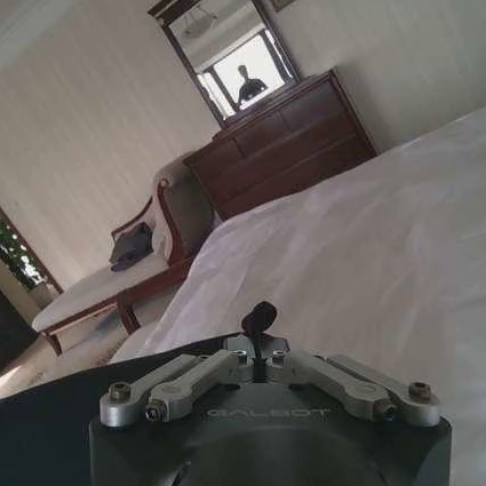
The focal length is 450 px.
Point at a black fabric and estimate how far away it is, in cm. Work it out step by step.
Pixel: (134, 245)
Endpoints: (110, 260), (151, 233)
Span in pixels = √((151 - 110)² + (260 - 233)²) = 49 px
True span ≈ 40.2 cm
Distance from the camera = focal length · true span / span in pixels = 450 · 40.2 / 49 = 369.2 cm
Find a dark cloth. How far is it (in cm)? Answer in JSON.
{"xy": [253, 87], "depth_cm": 329.8}
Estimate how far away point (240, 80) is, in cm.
329.8
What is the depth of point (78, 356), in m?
3.56
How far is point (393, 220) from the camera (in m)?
0.88
